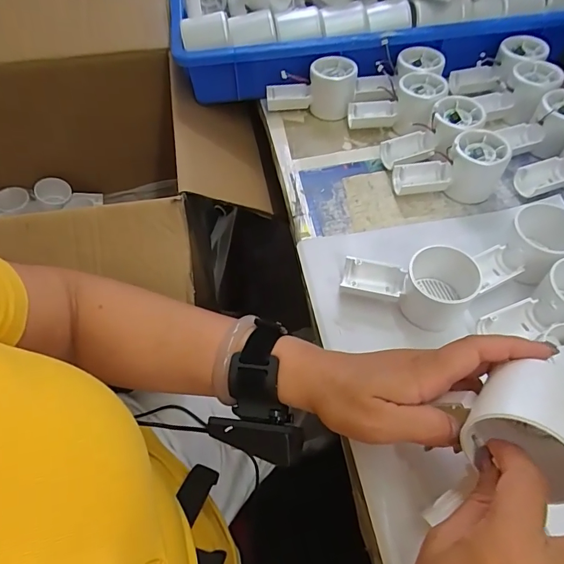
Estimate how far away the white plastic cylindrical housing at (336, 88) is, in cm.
54.6
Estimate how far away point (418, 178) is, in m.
0.459
